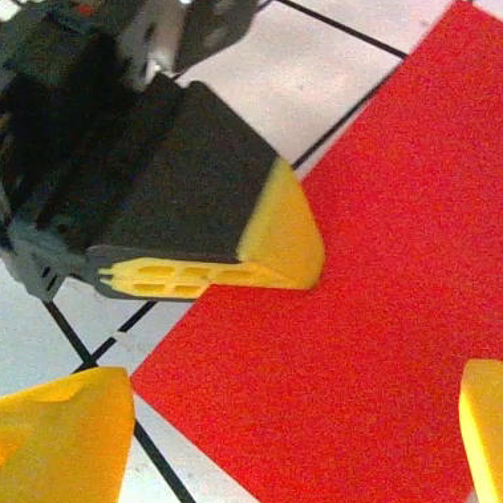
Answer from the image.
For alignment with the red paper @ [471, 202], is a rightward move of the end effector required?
Yes.
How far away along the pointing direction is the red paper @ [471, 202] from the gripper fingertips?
9.4 cm forward.
